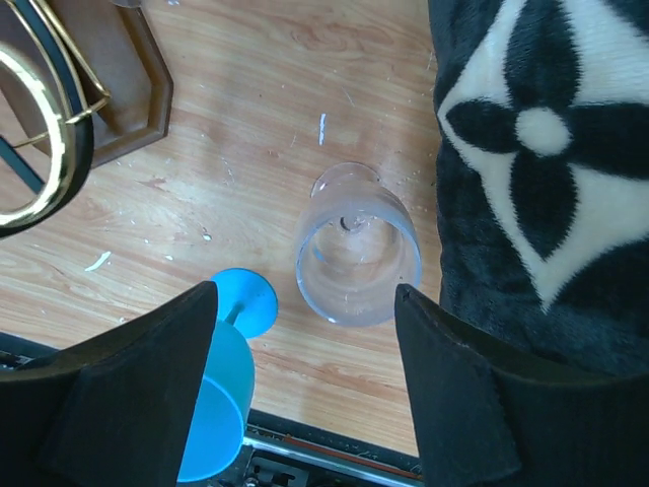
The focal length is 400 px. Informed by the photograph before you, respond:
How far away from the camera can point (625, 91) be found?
0.127m

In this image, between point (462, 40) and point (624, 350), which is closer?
point (624, 350)

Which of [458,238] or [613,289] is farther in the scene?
[458,238]

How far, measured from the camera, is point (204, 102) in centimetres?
33.7

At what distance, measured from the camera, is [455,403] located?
0.272 ft

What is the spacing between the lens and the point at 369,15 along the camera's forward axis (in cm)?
31.4

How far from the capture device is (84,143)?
0.292 metres

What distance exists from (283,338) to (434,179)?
210mm

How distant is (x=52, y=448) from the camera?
61mm

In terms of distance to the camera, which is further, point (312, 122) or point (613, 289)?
point (312, 122)

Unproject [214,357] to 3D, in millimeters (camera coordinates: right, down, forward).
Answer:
(-64, 70, 235)

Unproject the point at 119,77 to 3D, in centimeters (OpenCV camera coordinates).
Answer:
(-16.6, -13.4, 32.1)

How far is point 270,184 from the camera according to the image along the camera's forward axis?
35.4 cm

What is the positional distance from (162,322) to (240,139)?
0.269 meters

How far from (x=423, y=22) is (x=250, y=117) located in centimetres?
16.0

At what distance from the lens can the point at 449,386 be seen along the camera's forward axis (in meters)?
0.087

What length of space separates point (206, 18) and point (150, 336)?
1.018 ft
